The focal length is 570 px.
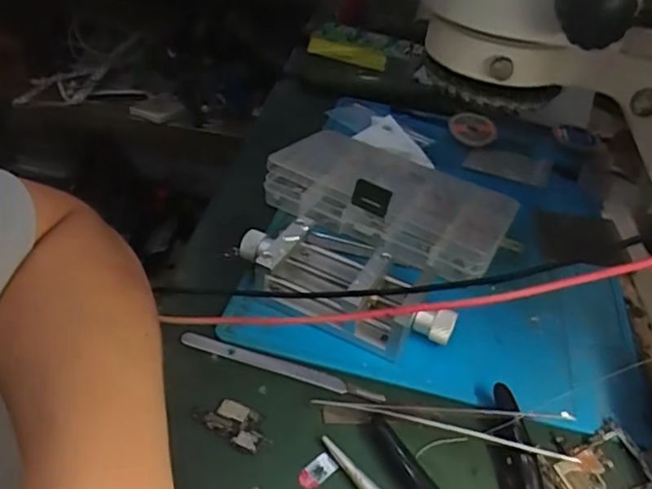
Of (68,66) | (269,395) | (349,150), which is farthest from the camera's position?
(68,66)

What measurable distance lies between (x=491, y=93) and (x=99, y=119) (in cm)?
84.9

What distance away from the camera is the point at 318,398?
11.93 inches

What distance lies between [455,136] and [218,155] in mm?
644

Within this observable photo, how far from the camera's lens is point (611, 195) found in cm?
46.4

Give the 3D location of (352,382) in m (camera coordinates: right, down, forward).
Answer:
(0.014, 0.076, 0.314)

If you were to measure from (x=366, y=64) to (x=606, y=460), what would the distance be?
45.7 cm

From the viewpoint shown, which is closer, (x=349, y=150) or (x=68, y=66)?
(x=349, y=150)

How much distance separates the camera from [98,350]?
24.9 cm

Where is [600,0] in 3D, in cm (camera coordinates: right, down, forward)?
(12.0, -10.6, 25.0)

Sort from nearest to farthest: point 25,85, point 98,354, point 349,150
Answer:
point 98,354 < point 349,150 < point 25,85

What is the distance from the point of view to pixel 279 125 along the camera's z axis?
770 millimetres

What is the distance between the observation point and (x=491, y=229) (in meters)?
0.40

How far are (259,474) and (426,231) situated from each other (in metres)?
0.20

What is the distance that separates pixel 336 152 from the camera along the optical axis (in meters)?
0.46

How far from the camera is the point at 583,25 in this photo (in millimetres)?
256

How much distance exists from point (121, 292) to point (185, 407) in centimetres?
6.7

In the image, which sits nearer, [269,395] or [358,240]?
[269,395]

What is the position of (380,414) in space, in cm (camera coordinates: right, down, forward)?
(2.8, 8.7, 29.4)

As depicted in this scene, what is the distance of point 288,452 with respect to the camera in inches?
11.00

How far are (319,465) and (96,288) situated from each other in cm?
13.8

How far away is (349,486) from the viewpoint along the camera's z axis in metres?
0.27

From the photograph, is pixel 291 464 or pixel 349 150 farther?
pixel 349 150
